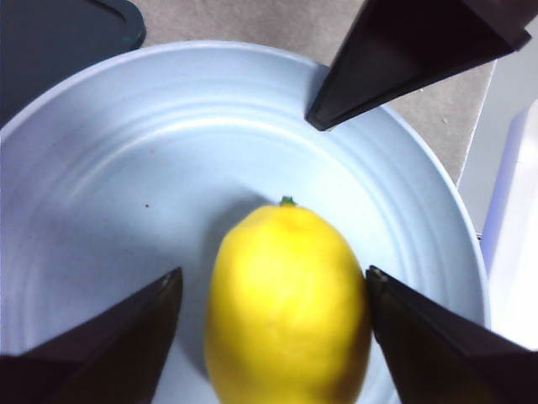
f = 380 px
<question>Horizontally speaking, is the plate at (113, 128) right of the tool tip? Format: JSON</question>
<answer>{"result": false}</answer>
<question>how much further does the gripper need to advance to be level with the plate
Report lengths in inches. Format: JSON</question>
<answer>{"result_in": 3}</answer>
